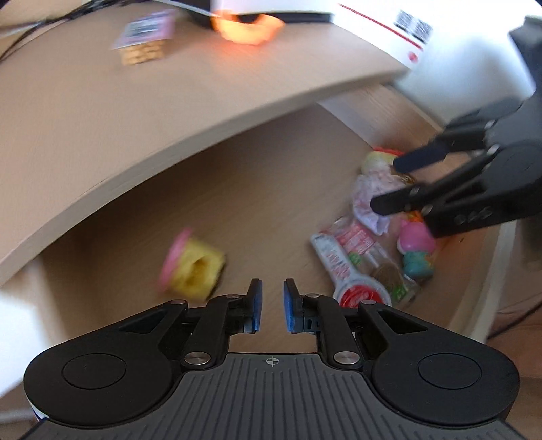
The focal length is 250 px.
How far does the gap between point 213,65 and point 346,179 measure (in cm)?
23.1

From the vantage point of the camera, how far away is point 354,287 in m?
0.255

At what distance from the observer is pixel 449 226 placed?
0.139m

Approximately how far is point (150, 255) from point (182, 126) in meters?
0.146

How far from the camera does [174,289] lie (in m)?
0.234

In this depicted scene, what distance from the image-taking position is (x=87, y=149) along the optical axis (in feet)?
0.514

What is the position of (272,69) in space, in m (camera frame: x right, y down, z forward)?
(0.001, -0.173, 0.239)

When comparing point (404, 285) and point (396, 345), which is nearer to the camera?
point (396, 345)

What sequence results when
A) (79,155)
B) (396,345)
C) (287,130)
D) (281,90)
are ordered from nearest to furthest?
(396,345) < (79,155) < (281,90) < (287,130)

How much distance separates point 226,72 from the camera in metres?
0.223

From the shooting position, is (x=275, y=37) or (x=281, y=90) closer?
(x=281, y=90)

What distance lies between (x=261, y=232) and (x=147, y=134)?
0.530ft

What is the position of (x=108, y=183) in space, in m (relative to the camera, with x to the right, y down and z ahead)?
(-0.113, -0.030, 0.148)

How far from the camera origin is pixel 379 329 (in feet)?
0.236

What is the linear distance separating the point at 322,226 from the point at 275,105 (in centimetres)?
15.3

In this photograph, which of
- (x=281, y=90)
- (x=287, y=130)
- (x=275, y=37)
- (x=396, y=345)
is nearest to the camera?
(x=396, y=345)

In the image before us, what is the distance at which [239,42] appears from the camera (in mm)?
253

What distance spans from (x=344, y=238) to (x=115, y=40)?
17.86 inches

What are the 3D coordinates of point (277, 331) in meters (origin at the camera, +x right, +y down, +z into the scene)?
(0.006, 0.105, 0.238)

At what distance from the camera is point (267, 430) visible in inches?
1.48

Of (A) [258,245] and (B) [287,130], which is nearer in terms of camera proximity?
(A) [258,245]

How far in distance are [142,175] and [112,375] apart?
0.149 metres

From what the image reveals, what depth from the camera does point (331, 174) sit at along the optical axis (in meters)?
0.340
